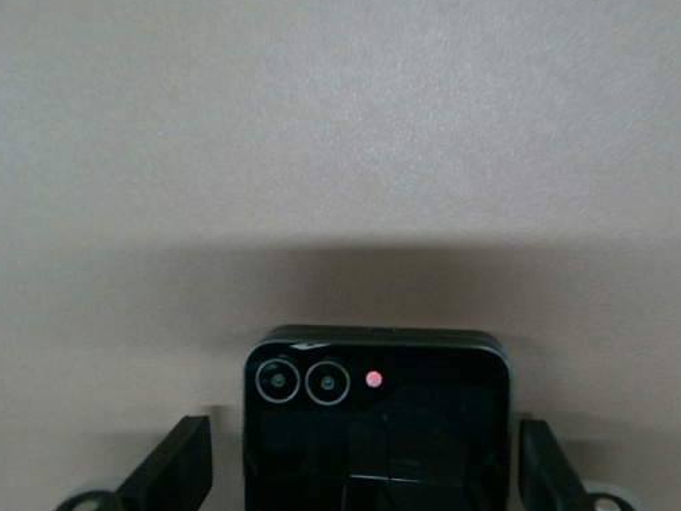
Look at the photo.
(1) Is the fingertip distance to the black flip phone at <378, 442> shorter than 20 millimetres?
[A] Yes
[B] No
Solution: B
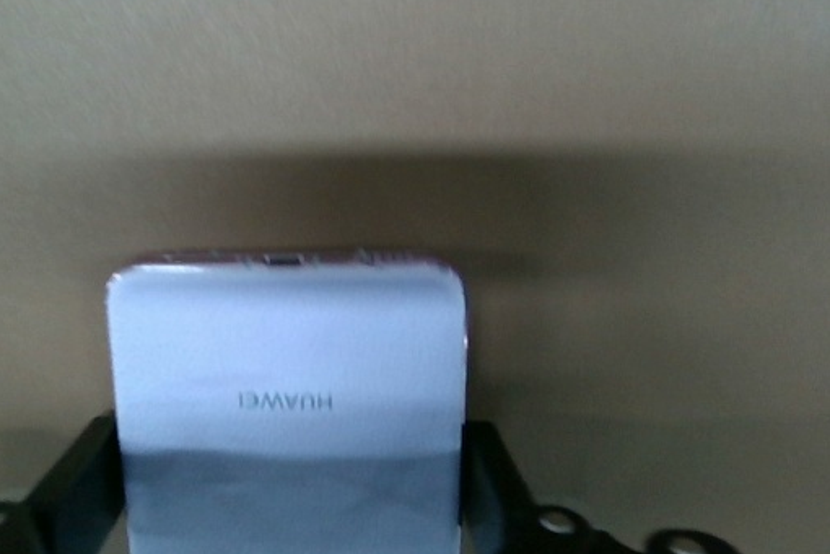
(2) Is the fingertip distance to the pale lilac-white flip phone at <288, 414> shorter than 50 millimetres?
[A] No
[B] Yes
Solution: B
